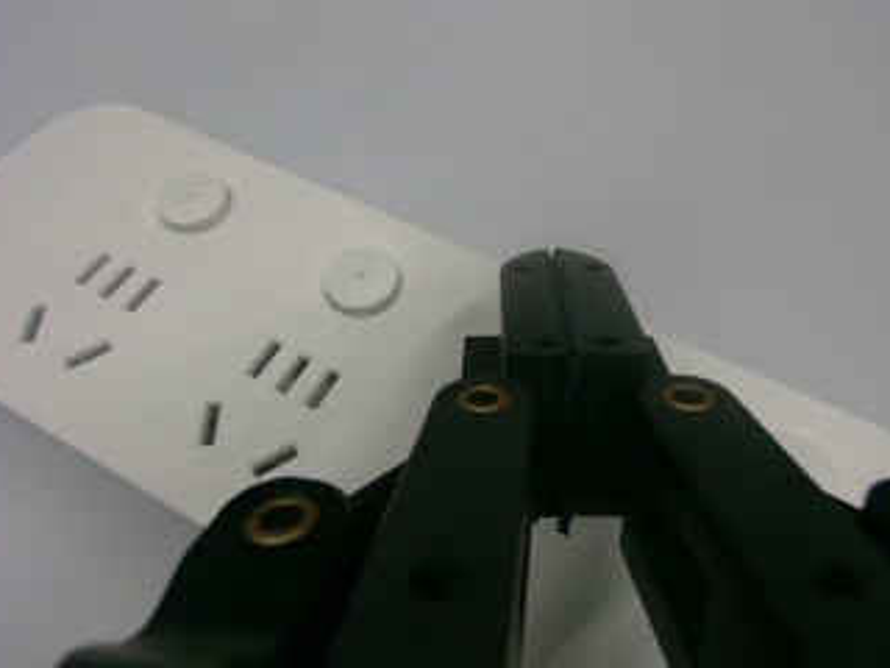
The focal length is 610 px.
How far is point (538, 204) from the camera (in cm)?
17.0
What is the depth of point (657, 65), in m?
0.200
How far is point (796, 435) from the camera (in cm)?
10.5
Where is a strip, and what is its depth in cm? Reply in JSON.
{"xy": [43, 226], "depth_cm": 12.5}
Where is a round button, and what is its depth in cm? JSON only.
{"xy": [362, 279], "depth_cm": 11.8}
